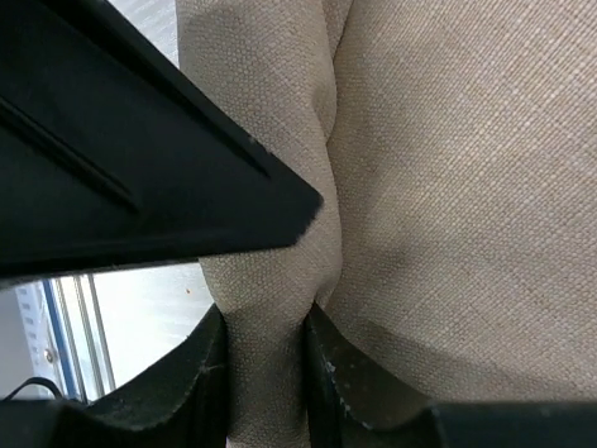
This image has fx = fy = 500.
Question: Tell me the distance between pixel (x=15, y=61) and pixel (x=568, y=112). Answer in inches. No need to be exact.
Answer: 4

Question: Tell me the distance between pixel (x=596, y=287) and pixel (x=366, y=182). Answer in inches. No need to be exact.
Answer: 2

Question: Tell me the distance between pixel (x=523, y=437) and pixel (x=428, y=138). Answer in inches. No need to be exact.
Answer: 4

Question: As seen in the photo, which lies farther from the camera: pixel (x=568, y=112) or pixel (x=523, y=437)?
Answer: pixel (x=568, y=112)

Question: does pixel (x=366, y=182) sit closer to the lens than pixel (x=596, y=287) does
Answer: No

